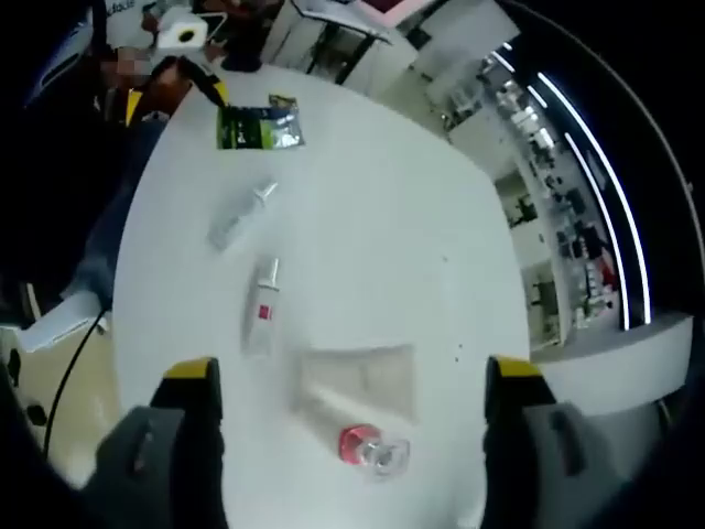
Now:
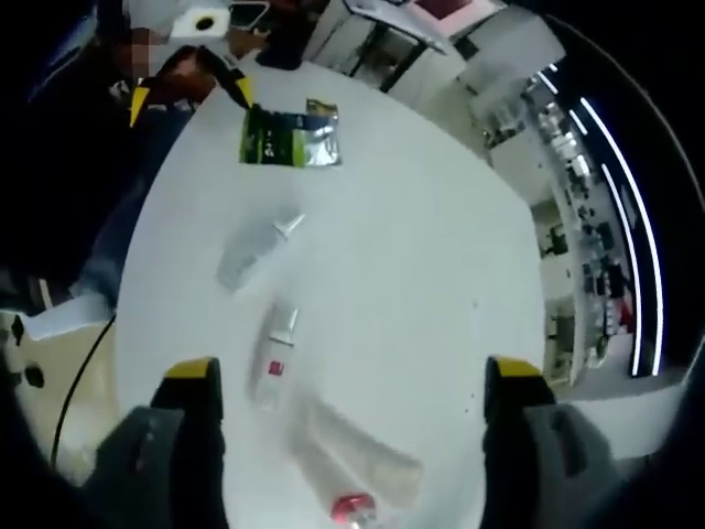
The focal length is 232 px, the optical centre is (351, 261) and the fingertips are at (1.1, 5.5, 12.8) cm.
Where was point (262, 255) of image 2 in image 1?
[244, 215]
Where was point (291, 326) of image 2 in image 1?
[274, 273]
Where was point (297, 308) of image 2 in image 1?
[278, 258]
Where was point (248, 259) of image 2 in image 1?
[233, 219]
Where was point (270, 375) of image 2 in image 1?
[260, 319]
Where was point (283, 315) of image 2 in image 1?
[266, 267]
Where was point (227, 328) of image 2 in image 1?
[218, 286]
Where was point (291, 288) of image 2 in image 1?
[271, 245]
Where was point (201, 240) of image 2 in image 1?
[189, 213]
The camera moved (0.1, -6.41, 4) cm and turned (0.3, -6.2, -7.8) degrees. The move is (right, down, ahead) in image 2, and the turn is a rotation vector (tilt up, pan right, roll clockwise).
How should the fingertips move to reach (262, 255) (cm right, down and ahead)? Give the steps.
Same point in image 1: (244, 215)
Lens distortion: too large to triangulate
Depth ≈ 23.4 cm
Right of the camera ≈ -9.4 cm
Down from the camera ≈ -0.7 cm
From the fingertips = (right, down, depth) - fingertips = (-9.4, -0.7, 23.4) - (1.1, 5.5, 12.8) = (-10.5, -6.2, 10.6) cm
Between the fingers? no
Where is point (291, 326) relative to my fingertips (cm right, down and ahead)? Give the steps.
Same point in image 1: (274, 273)
Lens distortion: small
With the camera's turn undone = (274, 273) rotated by (-0.3, 6.2, 7.8) degrees = (300, 265)
Shift in y = 265 - 326 = -61 px
Pixels from centre = 265 - 261 = 4 px
Depth = (focal length × move down - pixels from centre × move ahead) / shift = (232 × (-6.41) - 4 × 4) / (-61) = (-1487.12 - 16) / (-61) = -1503.12 / (-61) = 24.6 cm
Right of the camera ≈ -6.6 cm
Down from the camera ≈ 7.2 cm
From the fingertips = (right, down, depth) - fingertips = (-6.6, 7.2, 24.6) - (1.1, 5.5, 12.8) = (-7.7, 1.7, 11.8) cm
Between the fingers? no
